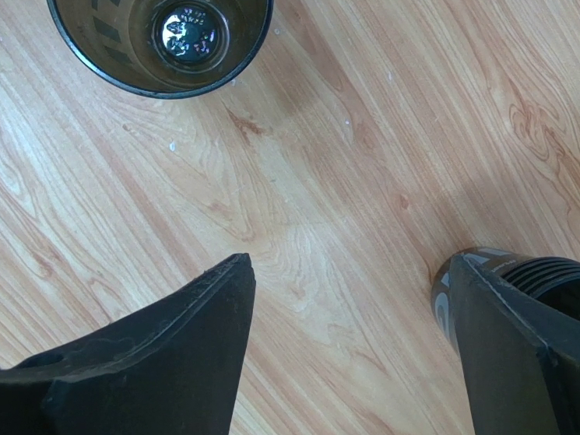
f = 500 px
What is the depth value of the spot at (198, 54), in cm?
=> 30.1 centimetres
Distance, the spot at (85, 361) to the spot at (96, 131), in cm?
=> 25.3 centimetres
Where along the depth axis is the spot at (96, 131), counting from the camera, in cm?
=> 30.7 centimetres
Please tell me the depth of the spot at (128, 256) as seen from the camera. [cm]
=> 31.9 centimetres
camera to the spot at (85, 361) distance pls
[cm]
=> 7.8 centimetres
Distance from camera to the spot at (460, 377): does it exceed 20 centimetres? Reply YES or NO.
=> YES
